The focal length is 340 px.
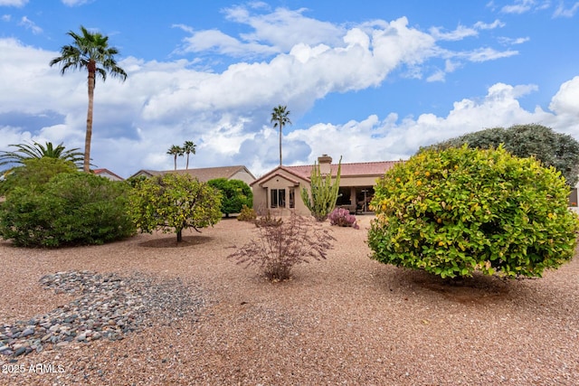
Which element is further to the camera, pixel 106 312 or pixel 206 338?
pixel 106 312

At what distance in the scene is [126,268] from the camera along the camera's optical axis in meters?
7.89

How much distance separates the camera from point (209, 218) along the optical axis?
11.0m

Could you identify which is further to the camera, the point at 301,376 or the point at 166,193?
the point at 166,193

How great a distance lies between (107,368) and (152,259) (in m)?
5.67

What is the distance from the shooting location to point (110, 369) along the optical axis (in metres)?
3.47

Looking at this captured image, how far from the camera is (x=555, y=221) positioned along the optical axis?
4.95 meters

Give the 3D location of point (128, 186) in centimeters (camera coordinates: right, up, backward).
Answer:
(-640, 25, -1344)

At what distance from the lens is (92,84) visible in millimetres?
21469

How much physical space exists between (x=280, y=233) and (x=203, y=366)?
3235 millimetres

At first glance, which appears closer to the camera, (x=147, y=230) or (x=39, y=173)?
(x=147, y=230)

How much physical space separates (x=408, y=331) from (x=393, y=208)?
1954 mm

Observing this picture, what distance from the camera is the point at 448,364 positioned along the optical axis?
357cm

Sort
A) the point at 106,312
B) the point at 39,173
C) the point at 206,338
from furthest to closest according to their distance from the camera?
1. the point at 39,173
2. the point at 106,312
3. the point at 206,338

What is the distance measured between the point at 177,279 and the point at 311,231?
25.0 ft

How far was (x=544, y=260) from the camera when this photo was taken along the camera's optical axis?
16.5 feet

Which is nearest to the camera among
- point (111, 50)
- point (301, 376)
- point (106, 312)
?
point (301, 376)

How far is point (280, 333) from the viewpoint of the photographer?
421 cm

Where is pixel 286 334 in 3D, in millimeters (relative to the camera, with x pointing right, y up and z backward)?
(-39, -1754, -4188)

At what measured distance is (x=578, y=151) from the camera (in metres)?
12.7

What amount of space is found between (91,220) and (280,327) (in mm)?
9270

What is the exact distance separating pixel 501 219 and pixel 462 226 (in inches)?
23.3

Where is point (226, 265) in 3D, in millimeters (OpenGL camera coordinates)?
(-1488, -1712, -7973)
